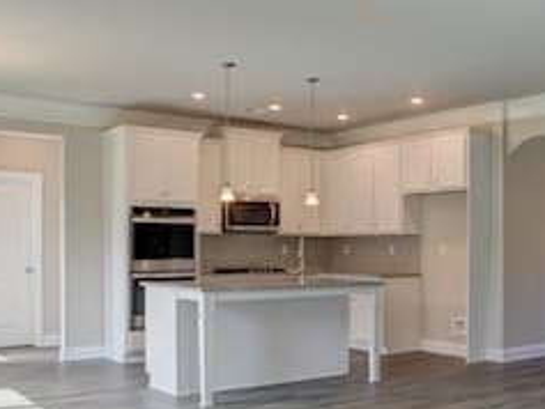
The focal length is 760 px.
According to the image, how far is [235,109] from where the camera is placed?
8259 millimetres

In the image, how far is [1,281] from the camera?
30.9ft

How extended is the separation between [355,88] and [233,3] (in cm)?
256

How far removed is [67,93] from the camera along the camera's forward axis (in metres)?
7.54

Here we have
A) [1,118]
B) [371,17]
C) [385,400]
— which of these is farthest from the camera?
[1,118]

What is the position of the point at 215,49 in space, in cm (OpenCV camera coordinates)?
(-40, -114, 581)

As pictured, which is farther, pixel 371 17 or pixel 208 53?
pixel 208 53

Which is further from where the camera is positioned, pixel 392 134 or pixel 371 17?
pixel 392 134

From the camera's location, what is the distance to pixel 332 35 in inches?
211

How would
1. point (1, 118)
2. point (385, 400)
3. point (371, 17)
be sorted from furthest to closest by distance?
1. point (1, 118)
2. point (385, 400)
3. point (371, 17)

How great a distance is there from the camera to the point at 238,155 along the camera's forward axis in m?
8.68

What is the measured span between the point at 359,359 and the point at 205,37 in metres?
3.84

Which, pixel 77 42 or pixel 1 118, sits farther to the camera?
pixel 1 118

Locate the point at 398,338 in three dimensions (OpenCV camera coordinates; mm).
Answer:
(1440, 1522, 8403)

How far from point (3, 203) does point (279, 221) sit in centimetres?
332

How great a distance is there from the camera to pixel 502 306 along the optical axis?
747 centimetres

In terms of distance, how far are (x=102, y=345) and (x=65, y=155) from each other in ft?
6.57

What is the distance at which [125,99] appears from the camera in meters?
7.85

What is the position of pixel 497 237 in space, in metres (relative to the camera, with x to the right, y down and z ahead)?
(2.30, 0.34, 7.52)

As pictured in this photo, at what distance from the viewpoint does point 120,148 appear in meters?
7.93

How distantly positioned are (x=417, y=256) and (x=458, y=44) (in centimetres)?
364

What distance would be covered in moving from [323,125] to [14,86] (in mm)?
3522

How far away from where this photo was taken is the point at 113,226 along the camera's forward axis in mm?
8071
